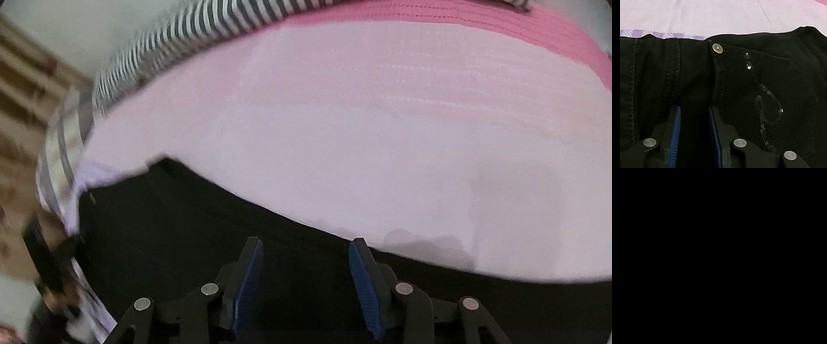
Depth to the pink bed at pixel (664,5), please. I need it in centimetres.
21.5 cm.
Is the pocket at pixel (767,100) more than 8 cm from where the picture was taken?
Yes.
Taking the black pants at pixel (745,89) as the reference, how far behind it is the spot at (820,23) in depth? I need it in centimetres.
19.6 cm.
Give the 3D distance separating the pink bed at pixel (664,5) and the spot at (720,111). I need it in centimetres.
18.0 cm.
